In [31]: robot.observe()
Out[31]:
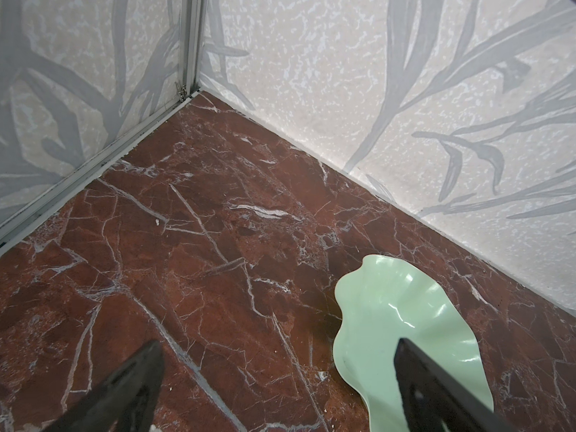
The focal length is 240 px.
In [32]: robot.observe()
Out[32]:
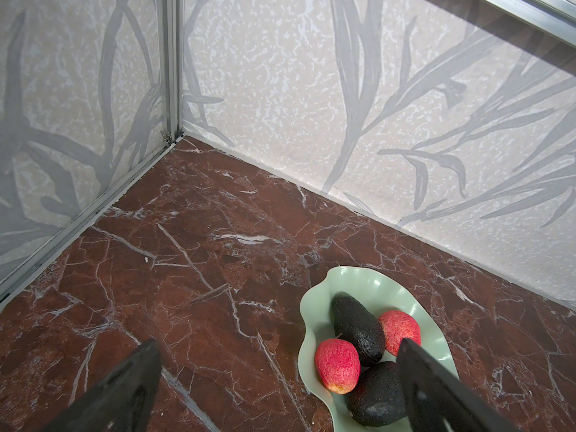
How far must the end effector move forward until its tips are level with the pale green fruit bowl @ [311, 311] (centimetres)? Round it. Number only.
18
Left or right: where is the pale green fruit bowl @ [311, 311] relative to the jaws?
right
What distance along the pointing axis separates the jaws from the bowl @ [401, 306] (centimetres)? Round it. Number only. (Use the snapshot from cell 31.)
21
